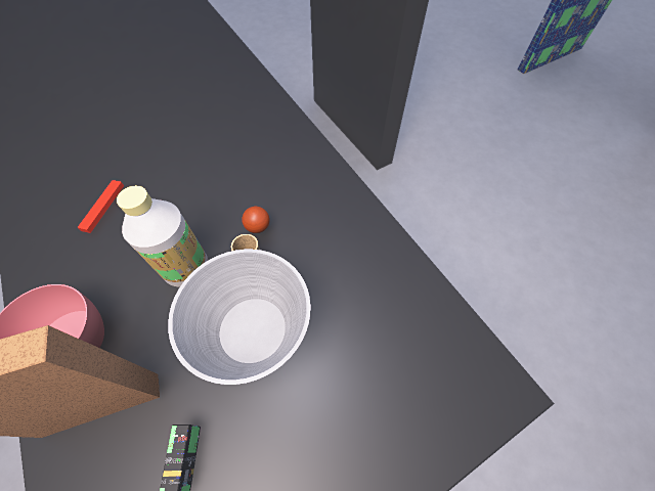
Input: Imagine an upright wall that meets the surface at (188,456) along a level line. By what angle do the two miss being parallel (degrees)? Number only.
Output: 1
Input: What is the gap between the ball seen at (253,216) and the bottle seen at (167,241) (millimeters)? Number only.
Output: 65
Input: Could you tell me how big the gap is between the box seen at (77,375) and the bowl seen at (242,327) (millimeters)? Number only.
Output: 44
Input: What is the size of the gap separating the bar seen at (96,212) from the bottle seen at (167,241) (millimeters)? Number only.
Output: 130
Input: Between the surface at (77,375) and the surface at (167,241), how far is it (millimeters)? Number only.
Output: 157
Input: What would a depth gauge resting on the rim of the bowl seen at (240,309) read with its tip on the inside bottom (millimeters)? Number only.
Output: 71
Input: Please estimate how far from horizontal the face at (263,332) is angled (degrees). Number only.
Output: 0
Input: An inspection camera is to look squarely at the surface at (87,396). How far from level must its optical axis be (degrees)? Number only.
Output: 0
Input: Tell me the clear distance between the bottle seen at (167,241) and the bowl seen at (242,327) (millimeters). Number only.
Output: 34
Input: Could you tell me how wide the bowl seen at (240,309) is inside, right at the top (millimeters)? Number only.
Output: 144
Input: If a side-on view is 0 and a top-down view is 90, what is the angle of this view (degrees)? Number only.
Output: 59
